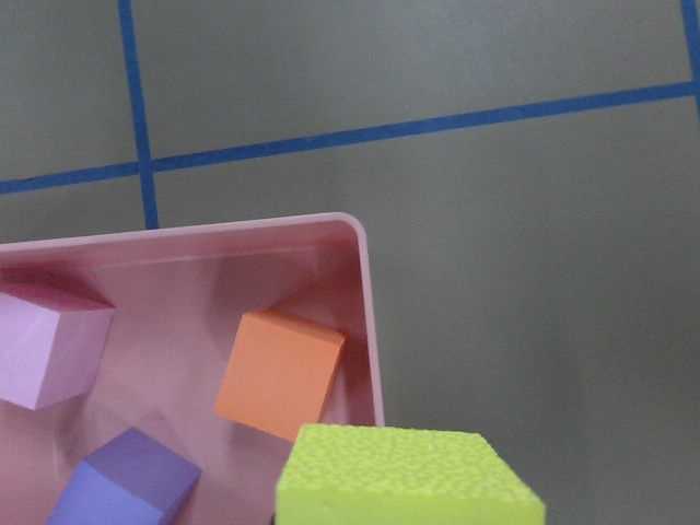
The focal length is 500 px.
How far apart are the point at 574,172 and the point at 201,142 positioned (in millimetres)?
265

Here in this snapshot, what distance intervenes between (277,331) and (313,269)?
2.73 inches

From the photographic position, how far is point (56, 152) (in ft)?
1.25

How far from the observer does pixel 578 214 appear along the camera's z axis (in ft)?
1.13

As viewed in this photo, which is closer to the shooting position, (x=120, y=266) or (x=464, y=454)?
(x=464, y=454)

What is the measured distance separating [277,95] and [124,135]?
11.9 centimetres

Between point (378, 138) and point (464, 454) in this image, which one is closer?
point (464, 454)

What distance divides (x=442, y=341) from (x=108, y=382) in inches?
9.58

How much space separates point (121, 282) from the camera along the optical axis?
1.210ft

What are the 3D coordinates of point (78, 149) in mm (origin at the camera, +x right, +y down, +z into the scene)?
(-205, -84, 379)

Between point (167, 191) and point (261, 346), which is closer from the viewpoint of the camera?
point (261, 346)

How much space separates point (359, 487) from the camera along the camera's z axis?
0.314 feet

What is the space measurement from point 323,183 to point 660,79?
9.47 inches

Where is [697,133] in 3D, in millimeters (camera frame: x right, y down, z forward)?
(234, -85, 338)

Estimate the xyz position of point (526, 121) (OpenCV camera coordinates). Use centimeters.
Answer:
(12.2, -9.6, 34.9)

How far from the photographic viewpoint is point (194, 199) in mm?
370

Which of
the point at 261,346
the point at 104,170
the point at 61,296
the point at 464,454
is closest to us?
the point at 464,454

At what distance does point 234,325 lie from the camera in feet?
1.18

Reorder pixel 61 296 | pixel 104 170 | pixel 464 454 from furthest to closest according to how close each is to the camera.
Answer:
1. pixel 104 170
2. pixel 61 296
3. pixel 464 454

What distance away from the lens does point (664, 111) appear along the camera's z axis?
341 millimetres

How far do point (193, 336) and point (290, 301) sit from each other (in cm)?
7.6

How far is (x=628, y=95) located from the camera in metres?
0.34

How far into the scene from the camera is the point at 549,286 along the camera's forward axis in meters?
0.34
